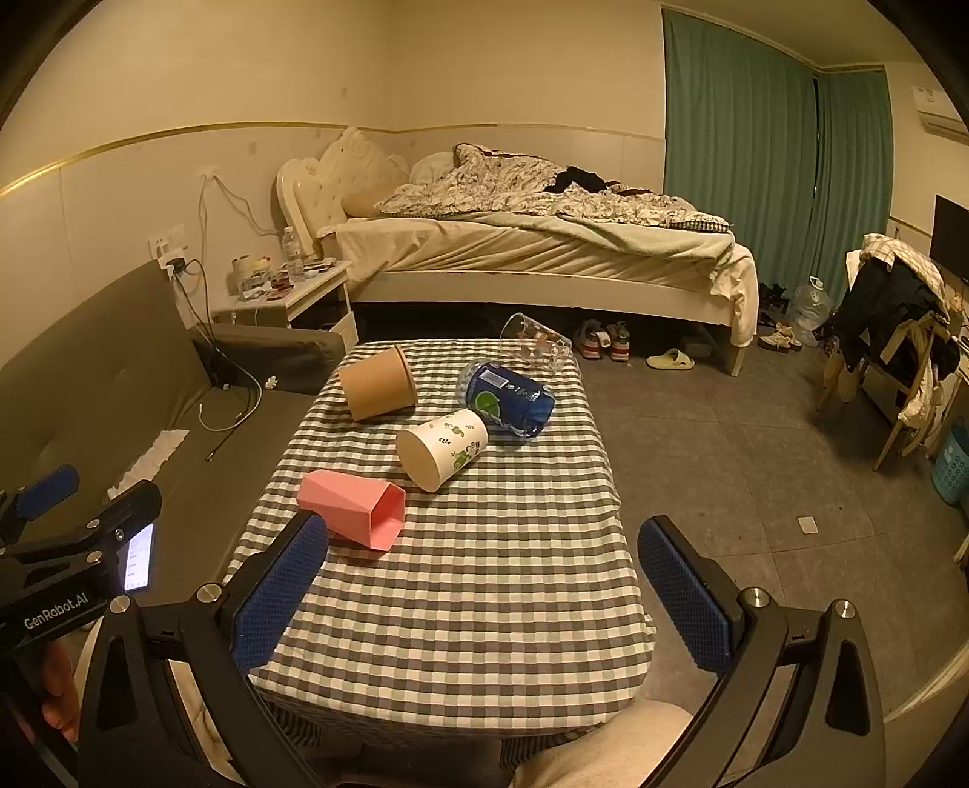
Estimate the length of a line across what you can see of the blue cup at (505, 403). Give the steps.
Actual span ≈ 11.9 cm
Opposite edges: (458, 383), (547, 422)
Span in the image = sqrt((547 - 458)^2 + (422 - 383)^2) = 97 px
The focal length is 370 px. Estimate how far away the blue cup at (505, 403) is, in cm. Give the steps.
Depth = focal length * actual span / span in the image = 370 * 11.9 / 97 = 45.4 cm
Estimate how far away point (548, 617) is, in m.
0.272
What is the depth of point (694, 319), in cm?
139.4
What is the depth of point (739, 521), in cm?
88.4
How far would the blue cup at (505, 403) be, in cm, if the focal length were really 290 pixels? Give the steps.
Depth = focal length * actual span / span in the image = 290 * 11.9 / 97 = 35.6 cm
